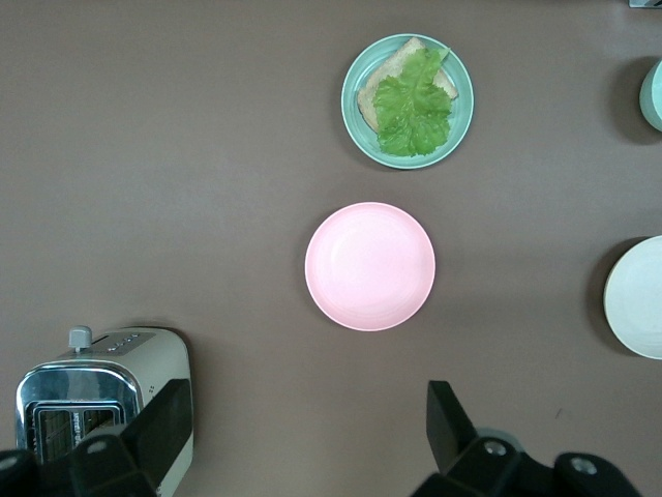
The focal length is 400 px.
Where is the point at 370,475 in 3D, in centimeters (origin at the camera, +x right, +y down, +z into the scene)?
(6.1, 37.2, 66.6)

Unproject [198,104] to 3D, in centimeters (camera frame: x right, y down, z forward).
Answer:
(-21.1, -23.1, 61.8)

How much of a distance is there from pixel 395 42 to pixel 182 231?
17.22 inches

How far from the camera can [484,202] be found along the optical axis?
635 millimetres

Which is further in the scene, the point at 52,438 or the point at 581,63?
the point at 581,63

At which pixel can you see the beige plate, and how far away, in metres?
[636,298], 0.637 metres

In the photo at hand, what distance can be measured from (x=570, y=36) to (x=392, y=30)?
0.277m

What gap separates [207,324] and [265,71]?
0.407m

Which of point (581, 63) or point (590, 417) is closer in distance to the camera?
point (581, 63)

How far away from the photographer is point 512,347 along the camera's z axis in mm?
652

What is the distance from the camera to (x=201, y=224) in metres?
0.633

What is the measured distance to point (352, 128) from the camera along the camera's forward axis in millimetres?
610

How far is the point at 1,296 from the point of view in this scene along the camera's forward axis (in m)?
0.638

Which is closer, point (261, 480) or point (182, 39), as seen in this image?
point (182, 39)

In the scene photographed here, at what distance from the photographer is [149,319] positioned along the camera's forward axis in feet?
2.109

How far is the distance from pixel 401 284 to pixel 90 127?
0.546m

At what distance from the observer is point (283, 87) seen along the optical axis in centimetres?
61.8

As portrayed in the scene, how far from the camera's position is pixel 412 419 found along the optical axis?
0.660 m
